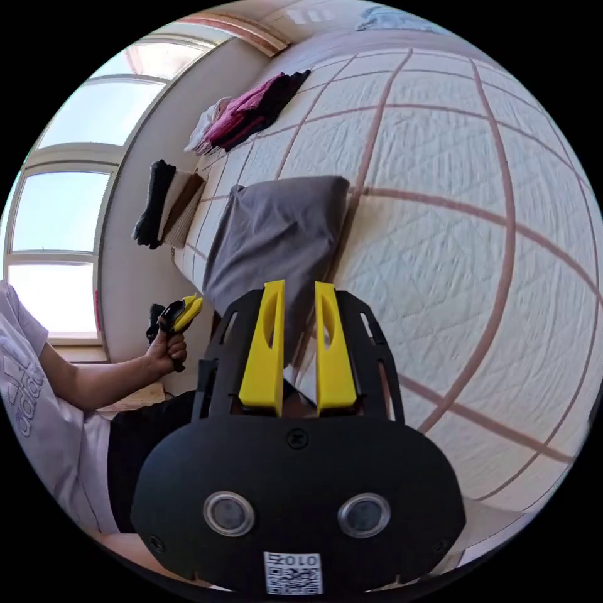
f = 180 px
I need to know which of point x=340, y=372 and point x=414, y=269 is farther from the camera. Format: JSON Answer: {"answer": "point x=414, y=269"}
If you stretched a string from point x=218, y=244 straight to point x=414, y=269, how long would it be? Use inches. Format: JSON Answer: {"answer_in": 16.4}
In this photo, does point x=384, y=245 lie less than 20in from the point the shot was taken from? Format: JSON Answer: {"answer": true}
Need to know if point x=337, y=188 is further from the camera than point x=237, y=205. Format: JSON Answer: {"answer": false}
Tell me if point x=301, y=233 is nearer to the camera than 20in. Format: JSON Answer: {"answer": true}
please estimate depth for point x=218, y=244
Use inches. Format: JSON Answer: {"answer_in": 15.5}
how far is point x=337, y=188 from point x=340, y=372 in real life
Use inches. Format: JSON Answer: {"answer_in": 8.4}
